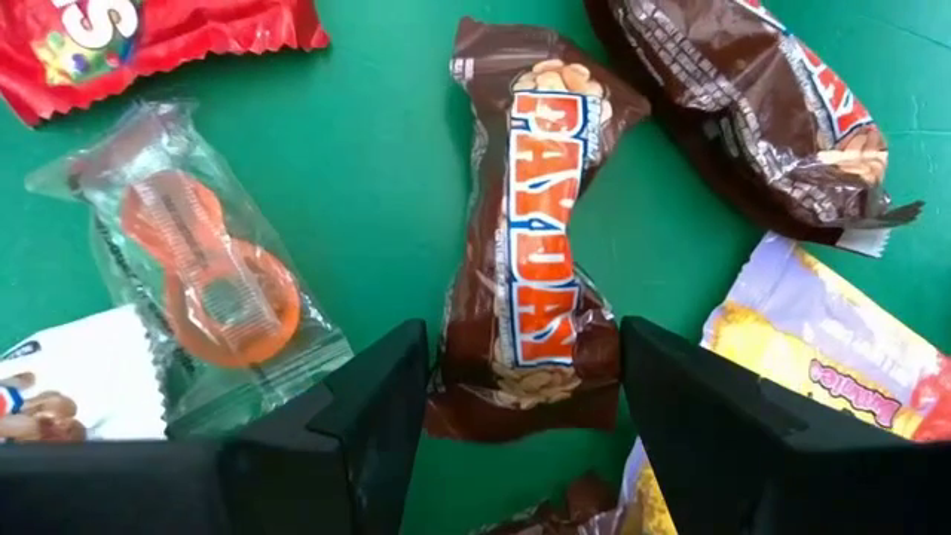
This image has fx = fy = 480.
Straight-line range from the fingertips to the red candy packet seen at [80, 45]: 12 centimeters.
